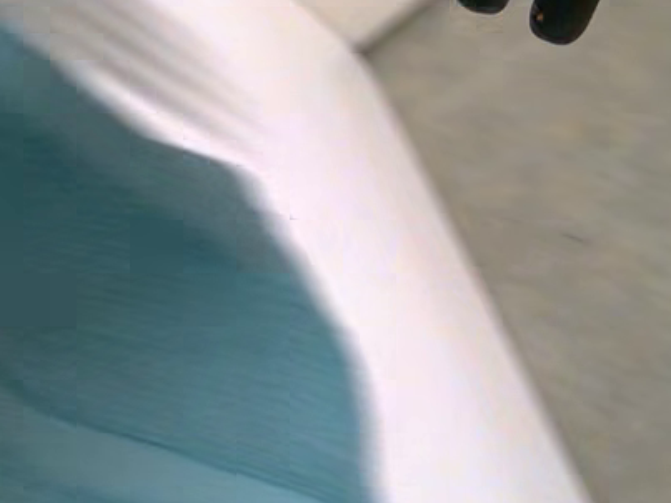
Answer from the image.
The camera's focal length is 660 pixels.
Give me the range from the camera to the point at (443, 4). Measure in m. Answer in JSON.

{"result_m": 0.788}

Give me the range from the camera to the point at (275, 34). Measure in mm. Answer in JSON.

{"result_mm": 575}

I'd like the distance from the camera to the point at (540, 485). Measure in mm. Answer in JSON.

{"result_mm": 504}

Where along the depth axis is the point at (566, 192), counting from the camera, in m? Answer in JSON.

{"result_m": 0.645}

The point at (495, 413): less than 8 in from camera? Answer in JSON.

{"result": false}

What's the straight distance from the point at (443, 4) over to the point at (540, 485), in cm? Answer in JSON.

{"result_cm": 54.9}

